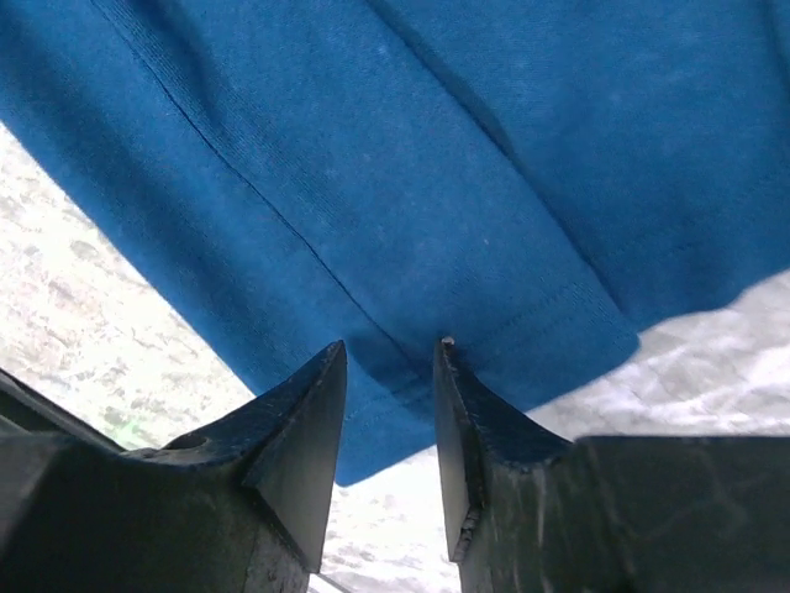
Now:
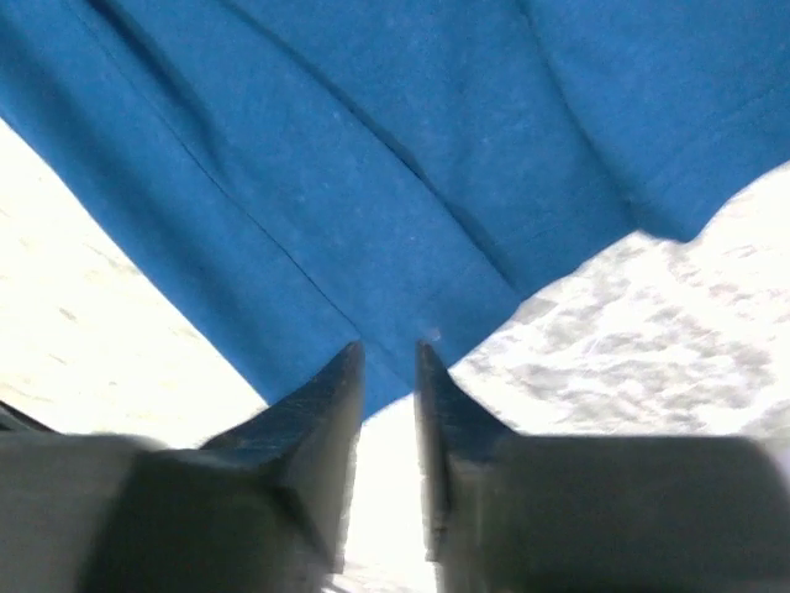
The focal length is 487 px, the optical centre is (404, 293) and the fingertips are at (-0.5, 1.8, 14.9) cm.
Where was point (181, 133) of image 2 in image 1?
[162, 72]
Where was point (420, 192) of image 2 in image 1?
[503, 175]
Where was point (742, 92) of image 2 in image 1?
out of view
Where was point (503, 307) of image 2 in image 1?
[608, 342]
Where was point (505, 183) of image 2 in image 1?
[639, 166]
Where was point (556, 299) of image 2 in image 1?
[685, 335]
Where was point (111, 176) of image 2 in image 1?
[77, 130]
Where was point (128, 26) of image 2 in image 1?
out of view
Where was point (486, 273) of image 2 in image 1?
[591, 297]
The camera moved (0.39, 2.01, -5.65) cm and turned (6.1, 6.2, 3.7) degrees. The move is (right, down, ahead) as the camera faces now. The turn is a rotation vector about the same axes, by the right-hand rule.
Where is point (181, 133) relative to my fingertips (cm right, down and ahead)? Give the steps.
Same point in image 1: (162, 72)
Lens distortion: small
Without the rotation = (162, 72) rotated by (-6.1, -6.2, -3.7) degrees = (91, 138)
Shift in x = 91 - 181 = -90 px
Pixels from centre = 91 - 404 = -313 px
Depth = (focal length * move right - pixels from centre * move ahead) / shift = (487 * 0.39 - (-313) * (-5.65)) / (-90) = (189.93 - 1768.45) / (-90) = -1578.52 / (-90) = 17.5 cm
Right of the camera = (x - centre x) * depth / focal length = (181 - 404) * 17.5 / 487 = -8.0 cm
Down from the camera = (y - centre y) * depth / focal length = (133 - 293) * 17.5 / 487 = -5.7 cm
From the fingertips = (right, down, depth) - fingertips = (-8.0, -5.7, 17.5) - (-0.5, 1.8, 14.9) = (-7.5, -7.5, 2.6) cm
Is that point where the fingertips would close? no
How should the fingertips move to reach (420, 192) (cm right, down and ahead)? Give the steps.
Same point in image 1: (503, 175)
Lens distortion: small
Without the rotation = (503, 175) rotated by (-6.1, -6.2, -3.7) degrees = (442, 226)
Shift in y = 226 - 192 = 34 px
Pixels from centre = 226 - 293 = -67 px
Depth = (focal length * move down - pixels from centre * move ahead) / shift = (487 * 2.01 - (-67) * (-5.65)) / 34 = (978.87 - 378.55) / 34 = 600.32 / 34 = 17.7 cm
Right of the camera = (x - centre x) * depth / focal length = (420 - 404) * 17.7 / 487 = 0.6 cm
Down from the camera = (y - centre y) * depth / focal length = (192 - 293) * 17.7 / 487 = -3.7 cm
From the fingertips = (right, down, depth) - fingertips = (0.6, -3.7, 17.7) - (-0.5, 1.8, 14.9) = (1.1, -5.5, 2.8) cm
Is that point where the fingertips would close? no
